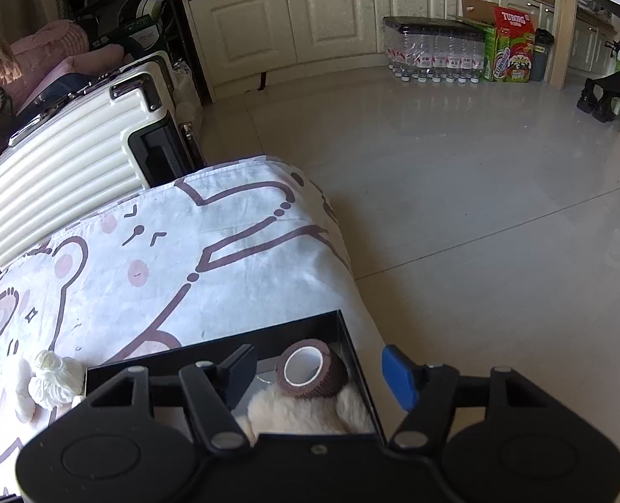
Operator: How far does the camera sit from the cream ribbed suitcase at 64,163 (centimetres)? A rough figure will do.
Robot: 35
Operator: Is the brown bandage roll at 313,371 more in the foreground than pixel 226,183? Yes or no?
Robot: yes
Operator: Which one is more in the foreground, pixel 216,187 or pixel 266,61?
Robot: pixel 216,187
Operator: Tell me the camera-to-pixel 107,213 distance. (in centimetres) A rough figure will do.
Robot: 41
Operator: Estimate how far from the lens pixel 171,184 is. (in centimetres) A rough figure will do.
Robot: 42
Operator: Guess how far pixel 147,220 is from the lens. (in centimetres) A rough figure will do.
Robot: 39
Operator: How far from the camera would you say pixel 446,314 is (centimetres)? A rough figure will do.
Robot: 43
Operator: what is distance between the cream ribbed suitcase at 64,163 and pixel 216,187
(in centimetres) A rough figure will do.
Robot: 26
